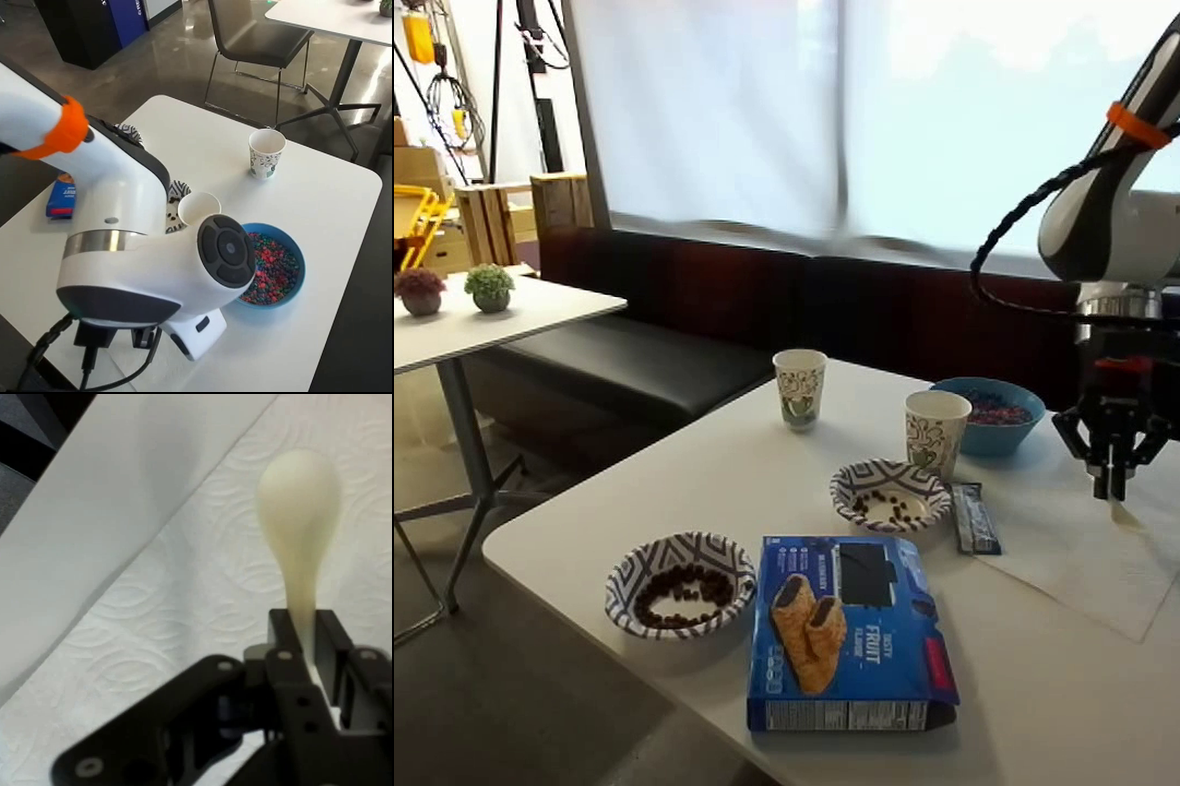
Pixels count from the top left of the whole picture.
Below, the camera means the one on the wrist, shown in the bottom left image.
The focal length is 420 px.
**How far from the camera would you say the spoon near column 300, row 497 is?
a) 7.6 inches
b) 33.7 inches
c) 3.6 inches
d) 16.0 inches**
a

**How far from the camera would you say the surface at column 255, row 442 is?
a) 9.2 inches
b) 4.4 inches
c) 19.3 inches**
a

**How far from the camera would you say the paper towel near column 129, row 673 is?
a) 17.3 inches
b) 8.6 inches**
b

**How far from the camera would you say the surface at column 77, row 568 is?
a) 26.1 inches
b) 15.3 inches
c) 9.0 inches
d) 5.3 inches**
c

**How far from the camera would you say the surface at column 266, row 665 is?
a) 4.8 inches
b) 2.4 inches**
a

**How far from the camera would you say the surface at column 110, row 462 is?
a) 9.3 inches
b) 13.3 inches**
a

